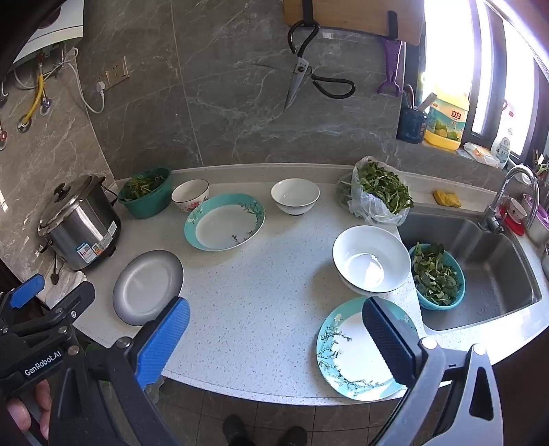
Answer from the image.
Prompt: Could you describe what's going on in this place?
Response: This is a kitchen with a curved, pale speckled counter holding bowls, plates, leafy greens and a metal electric cooker. A sink sits by a bright window on the right, and tools hang on the wall. Black robotic arms with blue parts reach in from the bottom of the view.

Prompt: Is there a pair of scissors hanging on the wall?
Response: Yes, there is.

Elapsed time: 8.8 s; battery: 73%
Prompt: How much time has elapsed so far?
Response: 8.8 seconds have elapsed.

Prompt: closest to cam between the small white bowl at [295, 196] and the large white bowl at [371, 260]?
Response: the large white bowl

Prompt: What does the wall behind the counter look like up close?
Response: It is covered in dark grey tiles with pale, marble-like veins.

